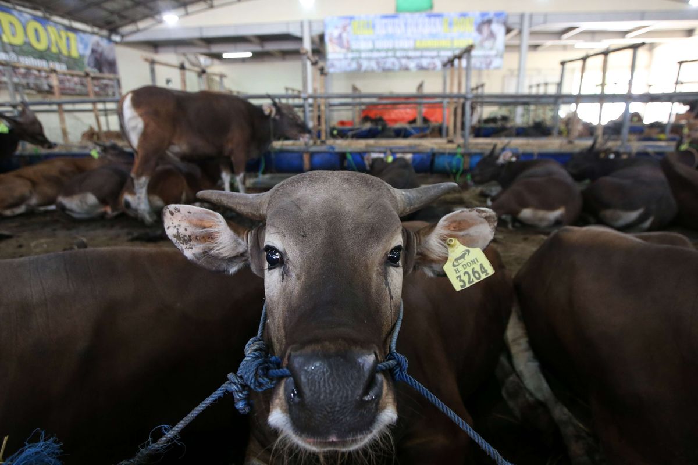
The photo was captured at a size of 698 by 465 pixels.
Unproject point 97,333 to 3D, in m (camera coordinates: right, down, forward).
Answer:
(-1.36, 0.55, 2.21)

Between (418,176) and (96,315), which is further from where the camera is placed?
(418,176)

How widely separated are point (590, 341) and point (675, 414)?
525 millimetres

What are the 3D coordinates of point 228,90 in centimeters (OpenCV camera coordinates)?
(-541, -641, 1836)

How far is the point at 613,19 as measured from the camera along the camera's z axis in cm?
2097

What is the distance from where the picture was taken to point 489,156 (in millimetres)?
9367

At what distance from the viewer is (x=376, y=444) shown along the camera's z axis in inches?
80.1

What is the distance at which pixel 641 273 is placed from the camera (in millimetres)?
2418

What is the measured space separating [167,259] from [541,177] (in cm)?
681

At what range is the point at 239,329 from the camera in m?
2.68

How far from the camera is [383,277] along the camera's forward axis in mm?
1811

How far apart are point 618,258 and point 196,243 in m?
2.57

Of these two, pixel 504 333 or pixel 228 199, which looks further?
pixel 504 333

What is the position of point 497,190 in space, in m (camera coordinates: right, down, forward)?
(3.52, -0.99, 9.68)

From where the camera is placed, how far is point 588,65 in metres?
29.3

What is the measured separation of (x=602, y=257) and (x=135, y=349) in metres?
2.94

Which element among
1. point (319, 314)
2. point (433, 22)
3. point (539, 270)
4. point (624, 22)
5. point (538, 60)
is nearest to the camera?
point (319, 314)

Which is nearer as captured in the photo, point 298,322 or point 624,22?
point 298,322

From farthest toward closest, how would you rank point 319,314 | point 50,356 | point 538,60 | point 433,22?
point 538,60 > point 433,22 > point 50,356 > point 319,314

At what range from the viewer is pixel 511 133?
52.6 feet

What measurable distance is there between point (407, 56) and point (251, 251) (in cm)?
1749

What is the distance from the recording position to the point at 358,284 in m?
1.64

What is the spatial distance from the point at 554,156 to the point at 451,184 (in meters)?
9.09
